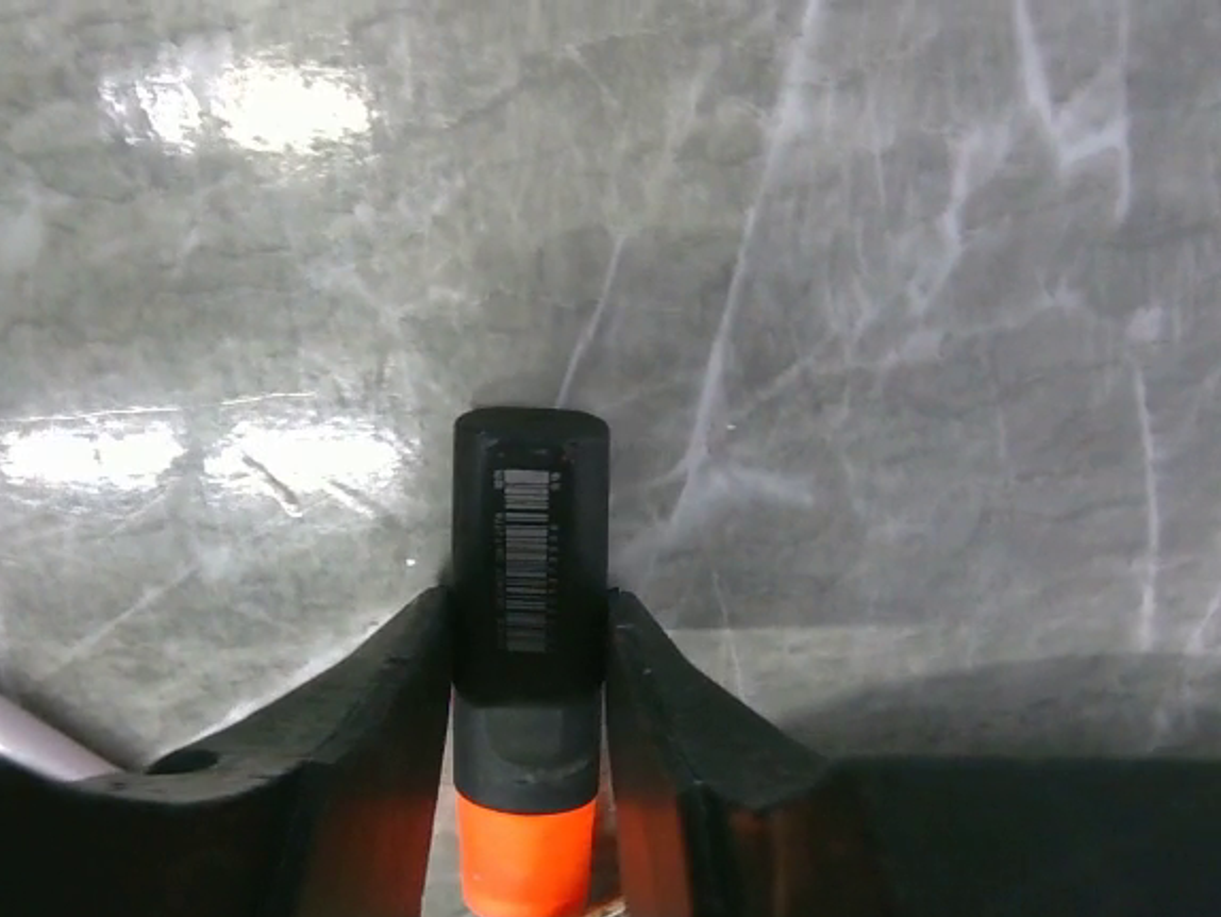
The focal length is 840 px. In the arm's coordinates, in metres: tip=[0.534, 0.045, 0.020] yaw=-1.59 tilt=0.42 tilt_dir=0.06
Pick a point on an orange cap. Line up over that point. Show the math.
Orange cap: at (524, 862)
Where the gripper would land: (526, 609)
Error right in the picture: about 0.001 m
Error up in the picture: about -0.042 m
Picture right, in the arm's axes = (cos(yaw), sin(yaw)) = (cos(-1.59), sin(-1.59)) = (-0.019, -1.000)
Picture up, in the arm's axes = (-sin(yaw), cos(yaw)) = (1.000, -0.019)
Move = error right * picture right + error up * picture up = 0.001 * (-0.019, -1.000) + (-0.042) * (1.000, -0.019) = (-0.042, 0.000) m
Goal = tip + move = (0.534, 0.045) + (-0.042, 0.000) = (0.492, 0.045) m
Distance to move = sqrt((-0.042)^2 + 0.000^2) = 0.042 m
Lined up already (within 0.02 m)? 0.042 >= 0.02, so no
